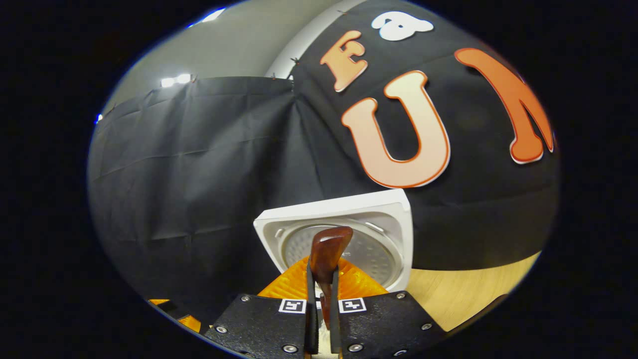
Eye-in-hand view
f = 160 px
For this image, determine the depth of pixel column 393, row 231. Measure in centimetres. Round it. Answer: I'd say 14 centimetres.
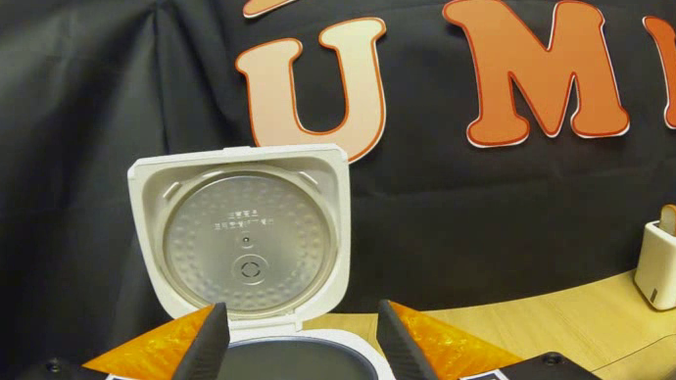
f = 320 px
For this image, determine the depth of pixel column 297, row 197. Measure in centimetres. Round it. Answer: I'd say 34 centimetres.
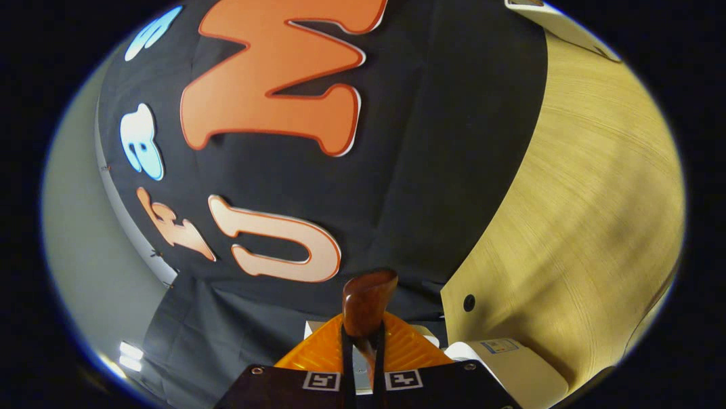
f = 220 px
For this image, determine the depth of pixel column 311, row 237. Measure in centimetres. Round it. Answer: I'd say 41 centimetres.
